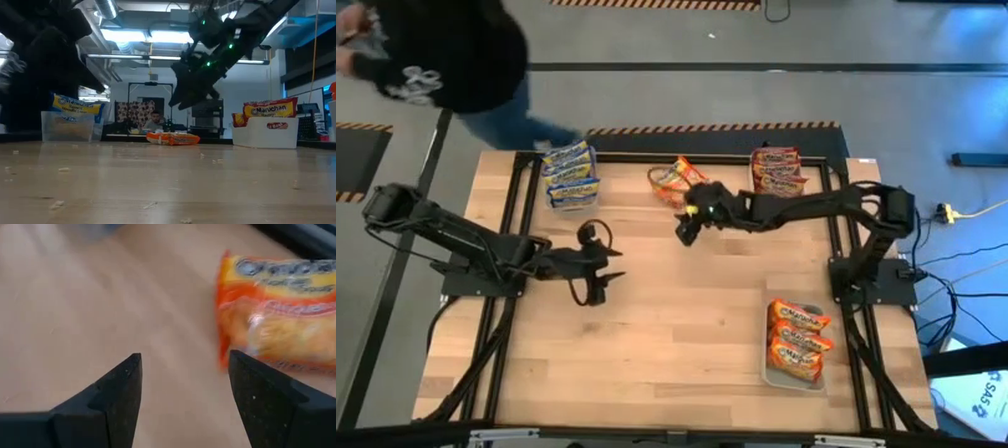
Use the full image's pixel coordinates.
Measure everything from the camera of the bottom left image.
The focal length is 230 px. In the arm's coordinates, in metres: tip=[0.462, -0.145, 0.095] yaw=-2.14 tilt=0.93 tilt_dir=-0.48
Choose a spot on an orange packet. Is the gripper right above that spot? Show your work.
Orange packet: pixel (301, 316)
Spot straight below the gripper: (189, 411)
Error right in the picture ~ 0.095 m
Error up in the picture ~ 0.063 m
Picture right, in the arm's axes = (cos(yaw), sin(yaw)) = (cos(-2.14), sin(-2.14)) = (-0.539, -0.842)
Picture up, in the arm's axes = (-sin(yaw), cos(yaw)) = (0.842, -0.539)
Move = error right * picture right + error up * picture up = 0.095 * (-0.539, -0.842) + 0.063 * (0.842, -0.539) = (0.002, -0.114) m
Goal = tip + move = (0.462, -0.145) + (0.002, -0.114) = (0.464, -0.259) m
Length of the move = sqrt(0.002**2 + (-0.114)**2) = 0.114 m
Lined up (within 0.02 m)? 0.114 >= 0.02, so no
